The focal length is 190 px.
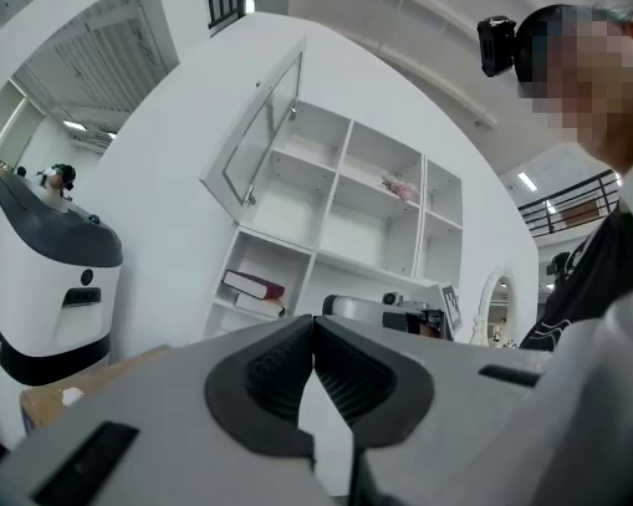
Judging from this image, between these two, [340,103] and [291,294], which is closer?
[291,294]

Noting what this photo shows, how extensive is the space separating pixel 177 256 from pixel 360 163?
1.060m

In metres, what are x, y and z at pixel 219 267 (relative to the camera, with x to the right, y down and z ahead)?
(-0.305, 0.053, 0.555)

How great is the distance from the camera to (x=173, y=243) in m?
0.734

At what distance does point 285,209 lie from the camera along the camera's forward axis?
85.9 cm

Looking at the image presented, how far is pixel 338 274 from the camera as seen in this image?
87.7 centimetres

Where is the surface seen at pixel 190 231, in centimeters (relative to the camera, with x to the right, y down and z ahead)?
(-57.6, -8.3, 75.7)

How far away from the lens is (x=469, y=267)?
1.089 meters

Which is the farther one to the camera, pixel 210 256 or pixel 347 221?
pixel 347 221

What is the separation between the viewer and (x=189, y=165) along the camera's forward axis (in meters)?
0.779

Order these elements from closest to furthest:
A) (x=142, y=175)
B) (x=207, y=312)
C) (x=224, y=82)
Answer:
(x=207, y=312) → (x=142, y=175) → (x=224, y=82)

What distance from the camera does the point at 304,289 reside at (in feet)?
2.002

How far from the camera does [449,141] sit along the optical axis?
1219 millimetres

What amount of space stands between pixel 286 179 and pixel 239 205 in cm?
38.4

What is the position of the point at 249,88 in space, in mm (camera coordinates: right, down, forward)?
(-438, -1056, 895)

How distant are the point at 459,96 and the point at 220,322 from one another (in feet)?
19.900

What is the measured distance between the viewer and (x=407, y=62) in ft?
9.007

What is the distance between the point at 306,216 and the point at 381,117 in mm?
943

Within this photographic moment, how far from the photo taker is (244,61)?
0.913m

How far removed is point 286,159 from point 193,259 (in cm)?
59.8

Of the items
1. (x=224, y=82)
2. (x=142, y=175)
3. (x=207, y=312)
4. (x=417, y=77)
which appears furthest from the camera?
(x=417, y=77)

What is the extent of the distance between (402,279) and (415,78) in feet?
17.295

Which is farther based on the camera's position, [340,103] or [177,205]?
[340,103]
